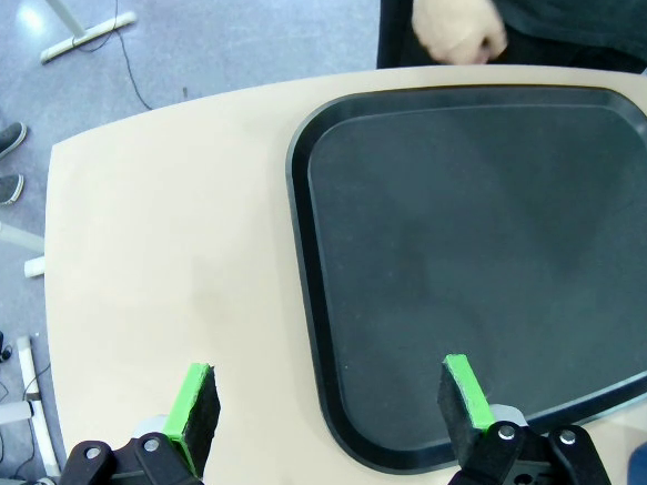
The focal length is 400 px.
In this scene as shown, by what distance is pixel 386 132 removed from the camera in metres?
0.286

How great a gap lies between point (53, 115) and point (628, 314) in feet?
6.010

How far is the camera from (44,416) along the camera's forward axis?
1083 mm

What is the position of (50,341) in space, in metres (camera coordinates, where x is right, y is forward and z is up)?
(-0.219, 0.262, -0.077)

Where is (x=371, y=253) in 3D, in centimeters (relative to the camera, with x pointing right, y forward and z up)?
(3.2, 26.7, -0.7)

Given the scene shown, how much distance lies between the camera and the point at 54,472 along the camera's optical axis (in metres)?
1.014

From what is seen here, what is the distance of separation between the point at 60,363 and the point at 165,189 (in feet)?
0.535

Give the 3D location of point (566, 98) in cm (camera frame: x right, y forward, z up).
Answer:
(20.9, 28.7, 12.7)

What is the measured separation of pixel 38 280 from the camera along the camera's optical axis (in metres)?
1.190

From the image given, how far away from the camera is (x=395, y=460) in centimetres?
23.2

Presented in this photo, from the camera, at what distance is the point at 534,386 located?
9.62 inches

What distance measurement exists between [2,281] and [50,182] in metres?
1.363

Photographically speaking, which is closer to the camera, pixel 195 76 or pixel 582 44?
pixel 582 44

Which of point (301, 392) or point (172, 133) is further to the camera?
point (172, 133)

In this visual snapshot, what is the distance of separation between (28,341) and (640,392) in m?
1.584

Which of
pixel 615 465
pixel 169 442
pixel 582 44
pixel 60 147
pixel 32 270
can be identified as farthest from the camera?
pixel 32 270

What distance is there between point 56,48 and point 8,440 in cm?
165.8

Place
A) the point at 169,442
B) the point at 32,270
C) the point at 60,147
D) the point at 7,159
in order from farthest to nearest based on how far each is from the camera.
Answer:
the point at 7,159 > the point at 32,270 > the point at 60,147 > the point at 169,442

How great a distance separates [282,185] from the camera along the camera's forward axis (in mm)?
283

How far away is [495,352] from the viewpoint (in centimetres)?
25.1

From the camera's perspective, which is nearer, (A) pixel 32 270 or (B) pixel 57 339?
(B) pixel 57 339

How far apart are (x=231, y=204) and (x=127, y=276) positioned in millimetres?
95

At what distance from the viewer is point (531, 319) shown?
254 millimetres
